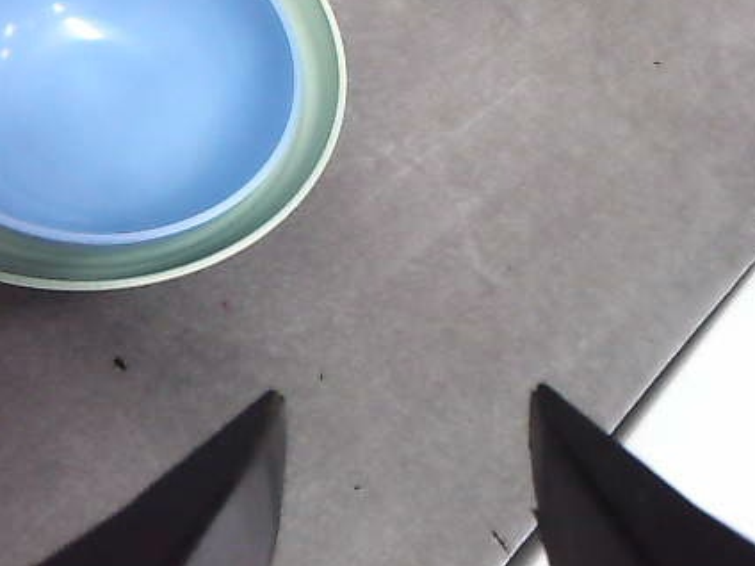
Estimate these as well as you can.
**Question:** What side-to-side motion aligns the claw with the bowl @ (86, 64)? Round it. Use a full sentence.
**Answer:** The sideways correction needed to align the end effector with the bowl @ (86, 64) is 0.13 m to the left.

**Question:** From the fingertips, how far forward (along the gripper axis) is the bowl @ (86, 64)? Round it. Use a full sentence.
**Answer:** The approach-axis offset between the TCP and the bowl @ (86, 64) is 0.22 m.

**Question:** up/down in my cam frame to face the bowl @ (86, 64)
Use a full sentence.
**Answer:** To point straight at the bowl @ (86, 64), the robot's hand shifts in its camera picture up.

